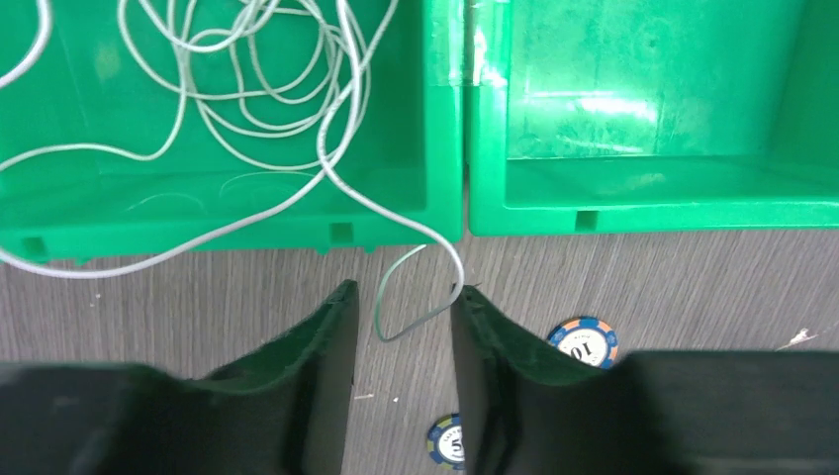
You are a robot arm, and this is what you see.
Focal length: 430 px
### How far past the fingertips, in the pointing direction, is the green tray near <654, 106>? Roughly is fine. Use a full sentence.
Along where the gripper points, the separation between its tips and the green tray near <654, 106> is 86 mm.

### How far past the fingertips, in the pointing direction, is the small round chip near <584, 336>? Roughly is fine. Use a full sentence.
Along where the gripper points, the separation between its tips and the small round chip near <584, 336> is 25 mm.

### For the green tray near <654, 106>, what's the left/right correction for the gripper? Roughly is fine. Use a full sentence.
The arm's lateral step to align the jaws with the green tray near <654, 106> is 109 mm right.

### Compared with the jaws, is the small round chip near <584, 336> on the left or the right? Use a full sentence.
To center on the small round chip near <584, 336>, the arm must translate right.

